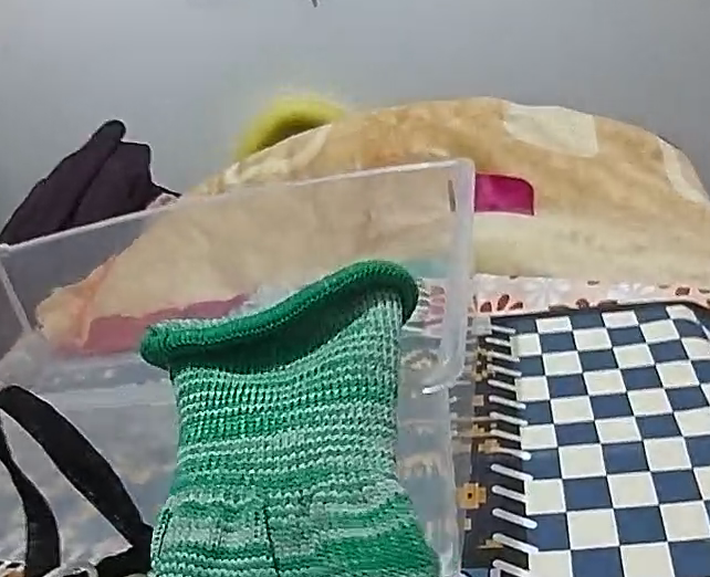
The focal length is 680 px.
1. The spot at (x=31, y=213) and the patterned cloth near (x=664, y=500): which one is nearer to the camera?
The patterned cloth near (x=664, y=500).
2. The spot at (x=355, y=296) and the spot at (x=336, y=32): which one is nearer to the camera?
The spot at (x=355, y=296).
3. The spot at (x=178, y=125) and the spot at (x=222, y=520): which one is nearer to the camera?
The spot at (x=222, y=520).
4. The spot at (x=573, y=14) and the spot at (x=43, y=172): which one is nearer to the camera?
The spot at (x=573, y=14).
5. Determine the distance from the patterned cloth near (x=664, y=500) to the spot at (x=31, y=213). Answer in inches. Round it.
Approximately 39 in.
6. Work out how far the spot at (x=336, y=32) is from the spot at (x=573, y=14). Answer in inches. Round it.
Approximately 21 in.
